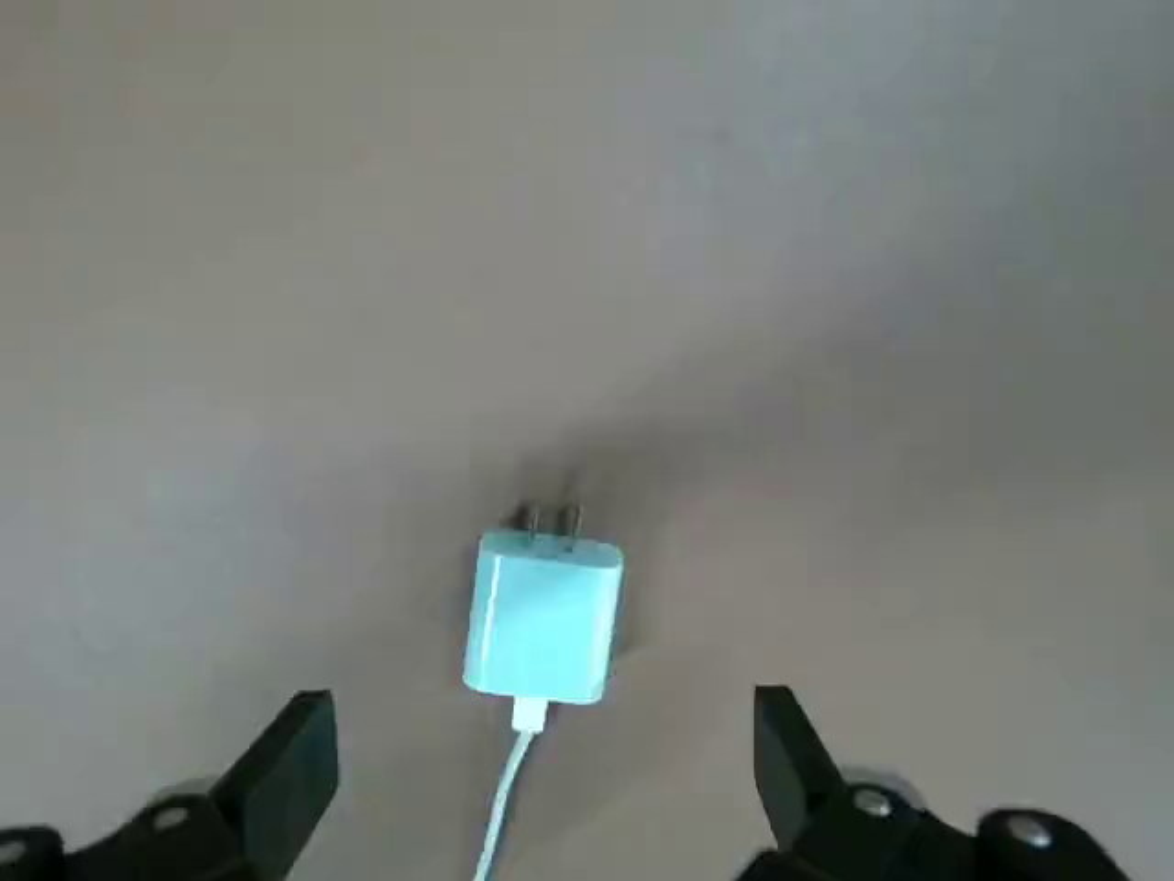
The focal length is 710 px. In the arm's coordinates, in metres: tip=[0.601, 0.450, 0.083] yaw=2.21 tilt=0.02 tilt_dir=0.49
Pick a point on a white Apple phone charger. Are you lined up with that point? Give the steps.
White Apple phone charger: pixel (545, 613)
Where the gripper would land: (560, 610)
Error right in the picture ≈ -0.004 m
Error up in the picture ≈ -0.001 m
Picture right, in the arm's axes = (cos(yaw), sin(yaw)) = (cos(2.21), sin(2.21)) = (-0.597, 0.803)
Picture up, in the arm's axes = (-sin(yaw), cos(yaw)) = (-0.803, -0.597)
Move = error right * picture right + error up * picture up = -0.004 * (-0.597, 0.803) + (-0.001) * (-0.803, -0.597) = (0.003, -0.003) m
Target = tip + move = (0.601, 0.450) + (0.003, -0.003) = (0.604, 0.447) m
Length of the move = sqrt(0.003^2 + (-0.003)^2) = 0.004 m
Lined up (within 0.02 m)? 0.004 < 0.02, so yes
